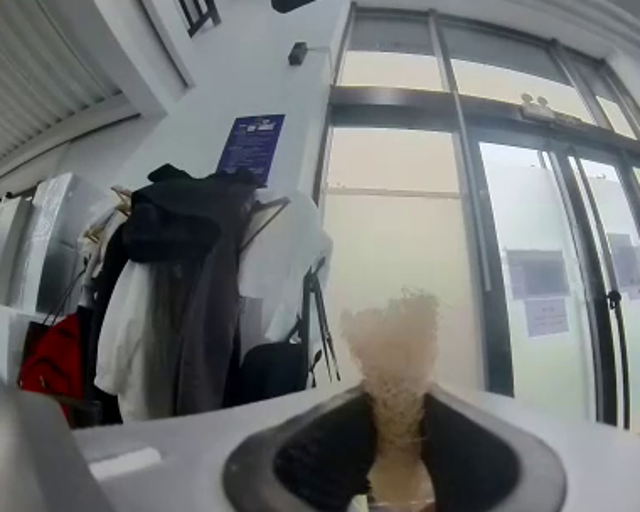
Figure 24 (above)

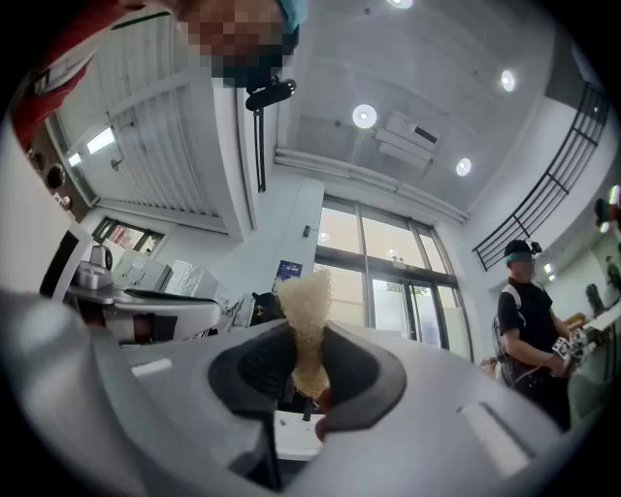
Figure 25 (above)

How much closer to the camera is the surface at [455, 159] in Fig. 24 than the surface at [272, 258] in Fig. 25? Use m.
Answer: 0.45 meters
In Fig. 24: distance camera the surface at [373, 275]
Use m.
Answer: roughly 1.32 meters
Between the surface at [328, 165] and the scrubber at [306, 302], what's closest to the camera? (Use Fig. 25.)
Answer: the scrubber at [306, 302]
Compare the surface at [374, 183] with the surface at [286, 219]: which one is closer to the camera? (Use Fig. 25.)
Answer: the surface at [286, 219]
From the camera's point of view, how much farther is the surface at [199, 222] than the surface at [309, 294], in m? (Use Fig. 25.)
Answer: roughly 1.87 meters
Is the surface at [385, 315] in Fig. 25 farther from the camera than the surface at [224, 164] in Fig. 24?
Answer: yes
